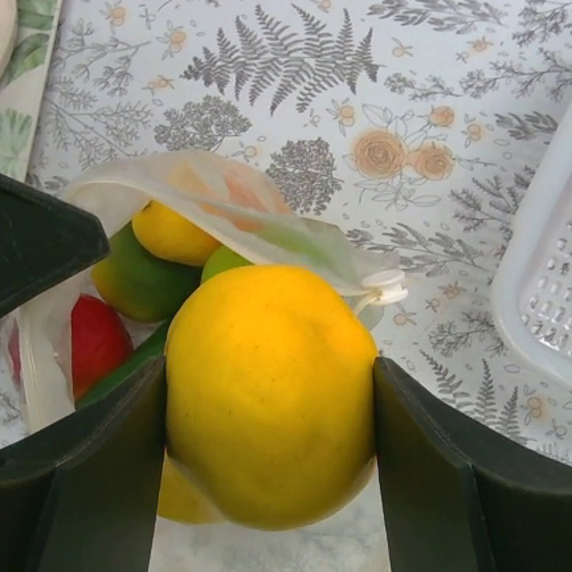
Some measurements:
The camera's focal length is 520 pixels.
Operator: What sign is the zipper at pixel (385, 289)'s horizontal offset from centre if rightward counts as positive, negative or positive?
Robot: Positive
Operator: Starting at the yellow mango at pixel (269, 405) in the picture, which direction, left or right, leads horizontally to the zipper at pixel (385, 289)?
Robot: Right
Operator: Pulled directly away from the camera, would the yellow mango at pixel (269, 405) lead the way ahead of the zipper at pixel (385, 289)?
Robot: No
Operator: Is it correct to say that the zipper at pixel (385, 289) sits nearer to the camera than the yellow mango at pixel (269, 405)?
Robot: No
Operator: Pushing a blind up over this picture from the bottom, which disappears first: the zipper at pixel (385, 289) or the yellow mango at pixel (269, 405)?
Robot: The yellow mango
